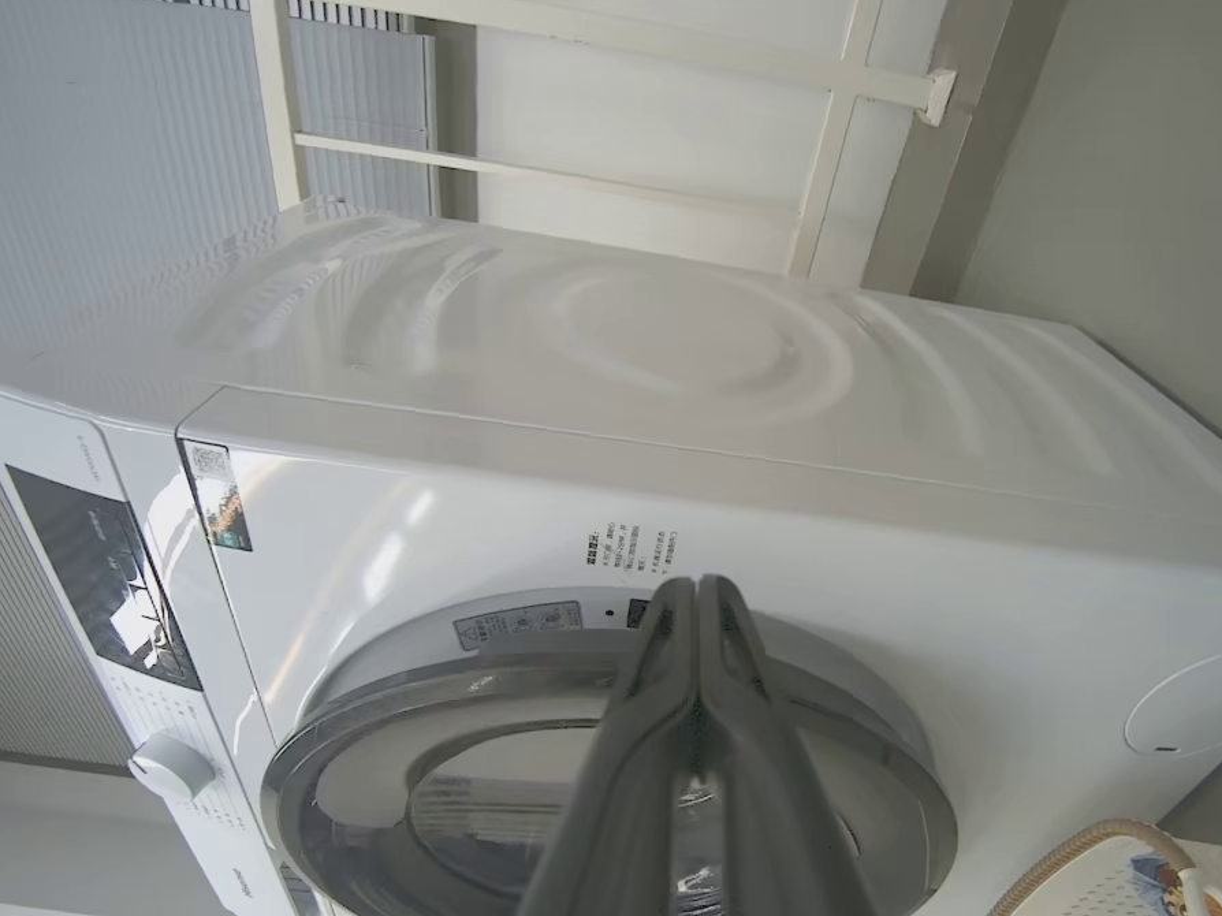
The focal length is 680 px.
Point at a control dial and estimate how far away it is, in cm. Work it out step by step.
Pixel: (170, 767)
Edges: (146, 739), (199, 794)
Span in pixels = √((199 - 146)² + (794 - 739)²) = 76 px
Physical span ≈ 5.3 cm
Distance = focal length × physical span / span in pixels = 680 × 5.3 / 76 = 47.4 cm
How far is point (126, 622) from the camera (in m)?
0.397
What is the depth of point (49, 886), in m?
1.717
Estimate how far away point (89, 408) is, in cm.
31.4
